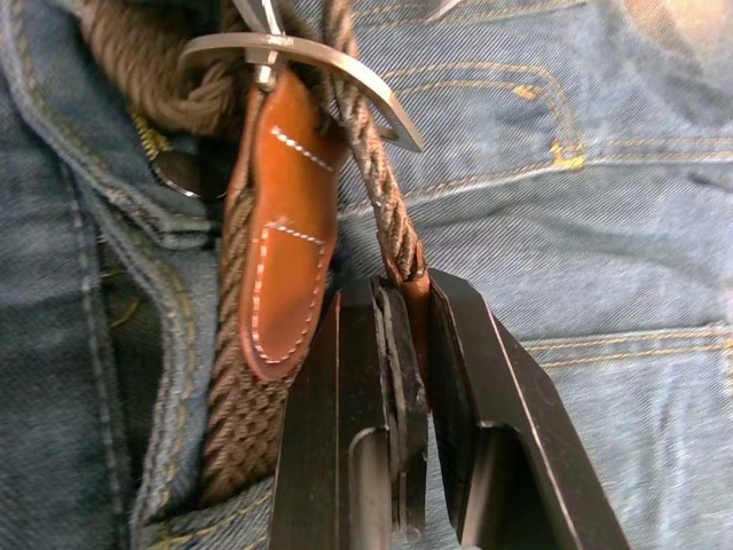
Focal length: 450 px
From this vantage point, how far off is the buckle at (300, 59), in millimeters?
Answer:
81 mm.
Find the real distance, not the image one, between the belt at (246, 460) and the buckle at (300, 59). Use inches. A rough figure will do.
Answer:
Looks like 3 in.
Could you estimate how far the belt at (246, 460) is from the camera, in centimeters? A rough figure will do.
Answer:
Close to 9 cm.
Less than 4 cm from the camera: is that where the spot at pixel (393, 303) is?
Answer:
no
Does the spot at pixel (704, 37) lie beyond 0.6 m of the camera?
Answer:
no
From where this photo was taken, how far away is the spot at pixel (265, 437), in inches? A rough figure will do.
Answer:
4 in or so.
